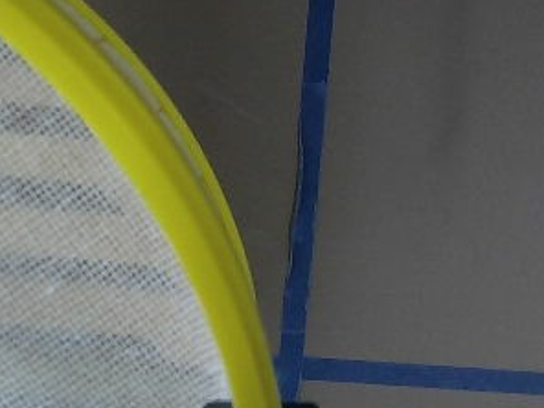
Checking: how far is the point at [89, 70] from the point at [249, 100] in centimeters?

Roughly 22.8 cm in a straight line.

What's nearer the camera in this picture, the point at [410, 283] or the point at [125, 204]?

Pretty sure it's the point at [125, 204].

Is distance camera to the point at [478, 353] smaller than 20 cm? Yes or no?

No.

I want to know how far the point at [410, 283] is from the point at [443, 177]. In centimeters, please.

Straight line: 4.6 cm.

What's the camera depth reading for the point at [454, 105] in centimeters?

Roughly 34.4 cm.

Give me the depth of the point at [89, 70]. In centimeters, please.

Estimated at 10.9 cm.

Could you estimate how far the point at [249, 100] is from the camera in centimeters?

About 33.6 cm.

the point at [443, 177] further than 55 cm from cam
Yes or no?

No.

